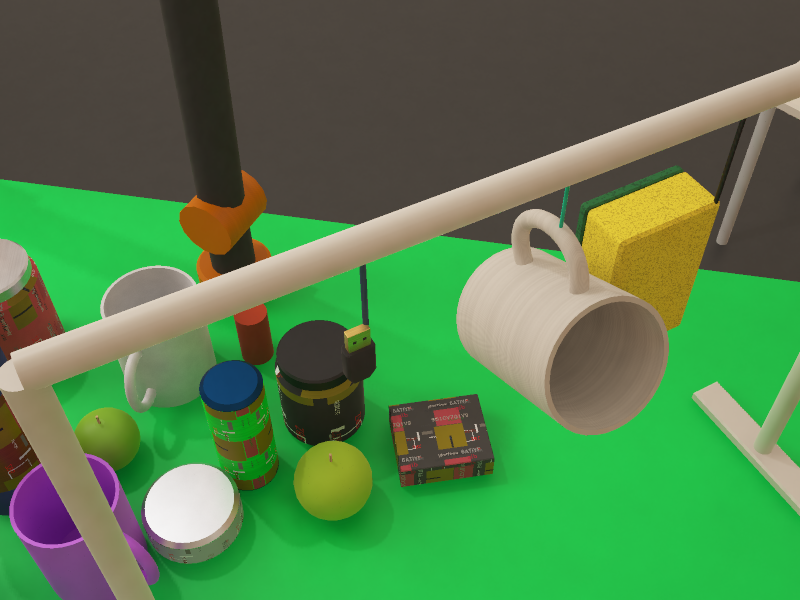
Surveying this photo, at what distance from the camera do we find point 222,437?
78.2 cm

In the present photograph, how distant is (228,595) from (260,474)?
107 mm

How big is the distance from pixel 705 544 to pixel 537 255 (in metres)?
0.42

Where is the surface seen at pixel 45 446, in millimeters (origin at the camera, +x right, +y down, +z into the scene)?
(-145, 60, 376)

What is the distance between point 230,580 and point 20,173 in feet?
6.72

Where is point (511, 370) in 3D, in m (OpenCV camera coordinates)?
(0.059, 0.037, 0.486)

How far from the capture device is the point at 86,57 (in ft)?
9.54

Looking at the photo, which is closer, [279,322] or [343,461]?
[343,461]

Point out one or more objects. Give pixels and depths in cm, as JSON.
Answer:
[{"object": "can", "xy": [240, 423], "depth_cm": 76.5}, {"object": "cylinder", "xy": [254, 335], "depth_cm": 91.0}]

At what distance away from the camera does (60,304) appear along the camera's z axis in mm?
1003

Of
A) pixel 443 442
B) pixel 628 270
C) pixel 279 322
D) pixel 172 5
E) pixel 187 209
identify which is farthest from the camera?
pixel 279 322

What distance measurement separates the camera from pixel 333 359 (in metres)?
0.82

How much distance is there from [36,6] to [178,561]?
2.81 meters

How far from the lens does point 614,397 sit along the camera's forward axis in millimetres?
502

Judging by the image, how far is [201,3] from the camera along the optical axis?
0.74m

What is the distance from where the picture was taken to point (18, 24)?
3.04 meters

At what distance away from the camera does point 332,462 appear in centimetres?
79.3

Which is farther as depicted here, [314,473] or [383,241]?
[314,473]
